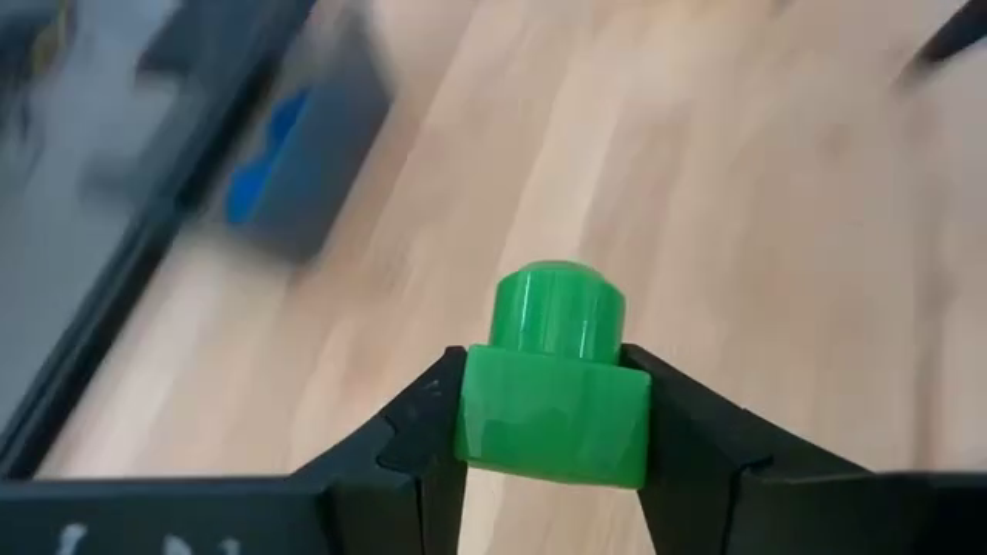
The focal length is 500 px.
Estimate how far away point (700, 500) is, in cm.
6.6
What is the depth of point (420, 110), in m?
0.386
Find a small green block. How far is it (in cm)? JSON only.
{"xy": [557, 409], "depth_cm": 7.9}
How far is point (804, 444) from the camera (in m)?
0.062
